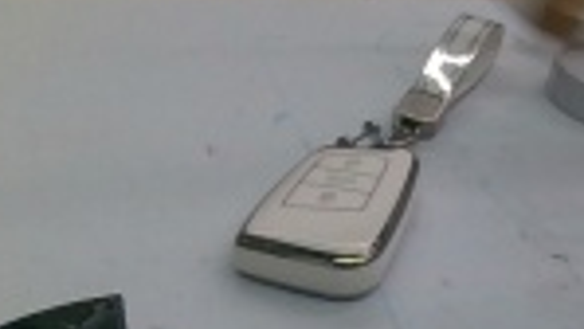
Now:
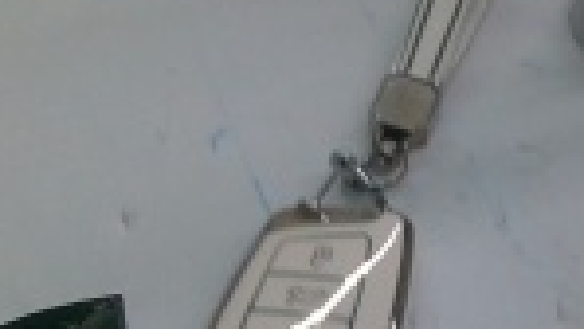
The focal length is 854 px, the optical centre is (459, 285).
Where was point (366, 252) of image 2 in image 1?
[384, 165]
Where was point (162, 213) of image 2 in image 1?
[236, 149]
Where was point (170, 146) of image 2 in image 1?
[246, 117]
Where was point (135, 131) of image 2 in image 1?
[221, 107]
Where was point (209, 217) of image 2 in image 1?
[270, 155]
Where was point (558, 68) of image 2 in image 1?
[534, 111]
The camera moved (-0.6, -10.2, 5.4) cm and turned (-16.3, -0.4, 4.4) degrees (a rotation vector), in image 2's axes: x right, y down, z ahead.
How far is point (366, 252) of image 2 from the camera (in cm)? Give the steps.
In image 1: (384, 165)
Lens distortion: small
Without the rotation = (384, 165) rotated by (16.3, 0.4, -4.4) degrees = (364, -93)
Parallax in y = -93 - 252 = -345 px
Pixels from centre = -93 - 285 = -378 px
Depth = (focal length * move down - pixels from centre * move ahead) / parallax = (854 * (-10.2) - (-378) * 5.4) / (-345) = (-8710.8 - (-2041.2)) / (-345) = -6669.6 / (-345) = 19.3 cm
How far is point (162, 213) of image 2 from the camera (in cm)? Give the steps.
In image 1: (236, 149)
Lens distortion: small
Without the rotation = (236, 149) rotated by (16.3, 0.4, -4.4) degrees = (202, -99)
Parallax in y = -99 - 213 = -312 px
Pixels from centre = -99 - 285 = -384 px
Depth = (focal length * move down - pixels from centre * move ahead) / parallax = (854 * (-10.2) - (-384) * 5.4) / (-312) = (-8710.8 - (-2073.6)) / (-312) = -6637.2 / (-312) = 21.3 cm
